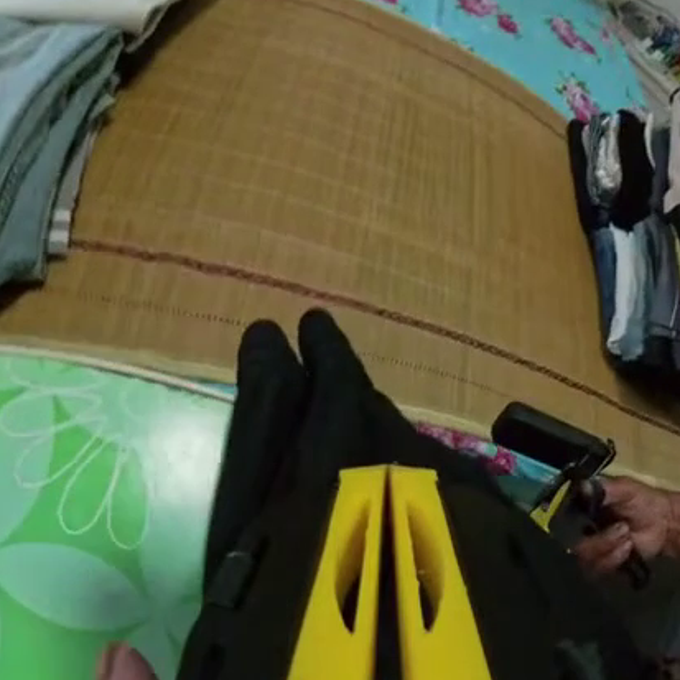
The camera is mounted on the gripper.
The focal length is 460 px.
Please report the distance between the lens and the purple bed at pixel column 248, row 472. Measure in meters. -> Not found
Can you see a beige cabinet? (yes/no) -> No
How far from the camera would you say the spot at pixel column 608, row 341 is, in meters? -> 0.945 metres
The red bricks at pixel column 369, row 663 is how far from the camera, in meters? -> Not in this picture
